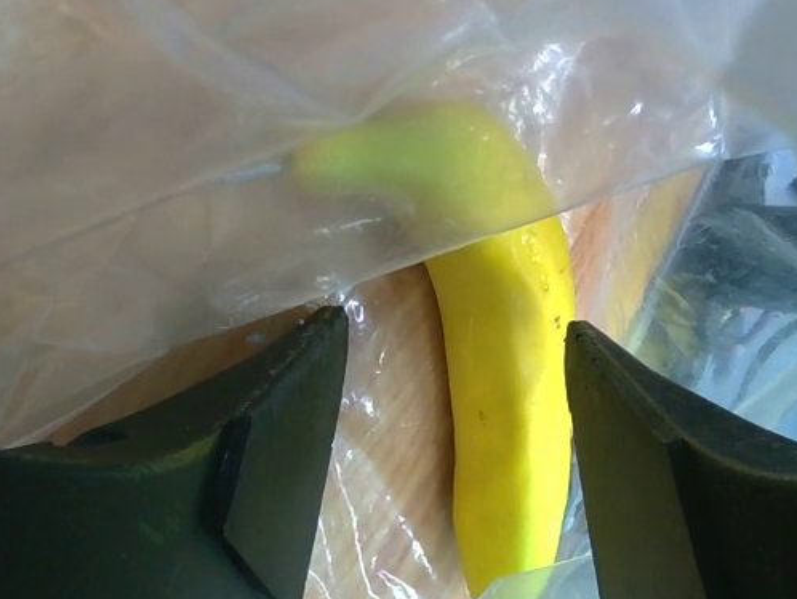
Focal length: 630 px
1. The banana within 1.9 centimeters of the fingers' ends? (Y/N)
N.
